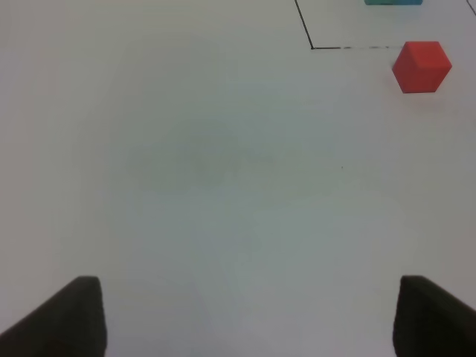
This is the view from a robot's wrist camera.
Quick one: lateral offset from the jaws to the red block at (422, 66)?
With respect to the gripper tips, the lateral displacement of the red block at (422, 66) is 187 millimeters to the right.
How far should I advance the hand so its fingertips are level with the red block at (422, 66)?
In the gripper's forward direction, the gap from the tips to the red block at (422, 66) measures 382 millimeters.
